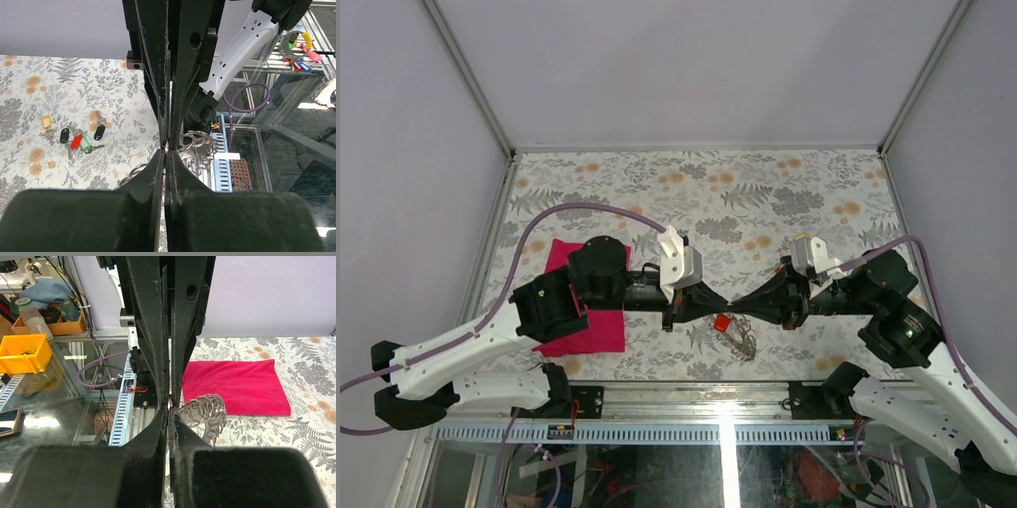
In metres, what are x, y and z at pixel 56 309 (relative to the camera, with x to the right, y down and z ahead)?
(-0.461, -0.305, 0.832)

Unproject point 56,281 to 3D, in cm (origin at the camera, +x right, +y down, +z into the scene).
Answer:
(-51.0, -46.7, 91.7)

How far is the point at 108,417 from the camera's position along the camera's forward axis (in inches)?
22.32

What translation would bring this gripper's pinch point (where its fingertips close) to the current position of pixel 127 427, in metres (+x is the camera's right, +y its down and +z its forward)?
(-0.112, 0.095, 0.394)

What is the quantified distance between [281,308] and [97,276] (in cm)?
68.8

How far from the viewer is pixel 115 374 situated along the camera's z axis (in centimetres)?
68.3

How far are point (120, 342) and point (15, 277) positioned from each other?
2.616 ft

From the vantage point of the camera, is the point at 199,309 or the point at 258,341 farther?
the point at 258,341

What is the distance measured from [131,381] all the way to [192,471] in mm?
637

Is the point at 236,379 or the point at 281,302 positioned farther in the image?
the point at 281,302

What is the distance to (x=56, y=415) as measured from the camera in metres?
0.57

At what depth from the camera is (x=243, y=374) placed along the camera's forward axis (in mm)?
647

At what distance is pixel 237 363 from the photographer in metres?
0.68

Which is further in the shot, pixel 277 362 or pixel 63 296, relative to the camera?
pixel 63 296

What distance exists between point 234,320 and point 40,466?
88.3 centimetres

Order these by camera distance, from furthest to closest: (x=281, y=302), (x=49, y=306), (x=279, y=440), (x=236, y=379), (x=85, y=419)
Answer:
(x=49, y=306) > (x=281, y=302) > (x=236, y=379) > (x=85, y=419) > (x=279, y=440)

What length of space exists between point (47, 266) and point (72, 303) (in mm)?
453

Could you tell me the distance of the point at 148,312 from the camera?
0.13 metres

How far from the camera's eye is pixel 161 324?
0.14 m

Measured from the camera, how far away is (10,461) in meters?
0.49

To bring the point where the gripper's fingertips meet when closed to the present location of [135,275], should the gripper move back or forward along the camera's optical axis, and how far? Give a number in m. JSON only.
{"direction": "back", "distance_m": 0.023}

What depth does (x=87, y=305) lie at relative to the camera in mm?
760

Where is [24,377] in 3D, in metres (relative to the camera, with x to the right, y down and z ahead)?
(-0.487, -0.025, 0.677)

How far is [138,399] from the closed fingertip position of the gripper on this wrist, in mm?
457

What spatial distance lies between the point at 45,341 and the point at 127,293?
0.65m

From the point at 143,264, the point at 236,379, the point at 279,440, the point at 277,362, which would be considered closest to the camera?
the point at 143,264

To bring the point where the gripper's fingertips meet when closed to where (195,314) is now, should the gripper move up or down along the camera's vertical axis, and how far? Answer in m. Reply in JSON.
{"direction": "up", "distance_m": 0.077}
